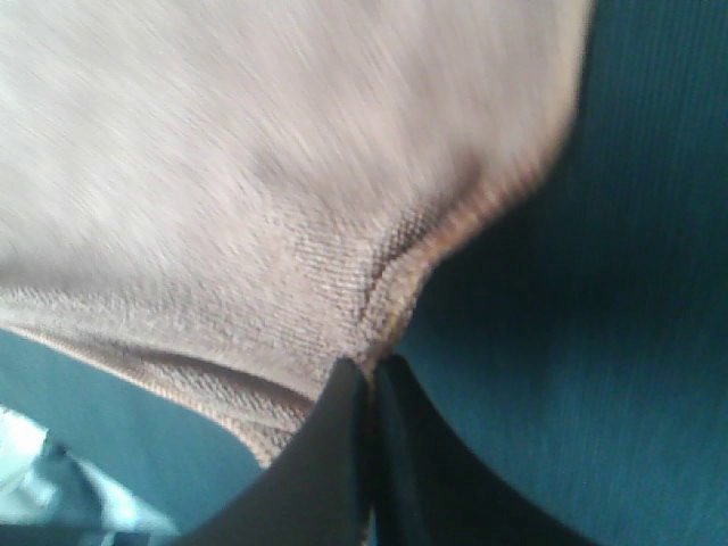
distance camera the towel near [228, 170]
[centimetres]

16.2 centimetres, roughly.

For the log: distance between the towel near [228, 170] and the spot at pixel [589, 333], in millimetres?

Roughly 105 millimetres in a straight line.

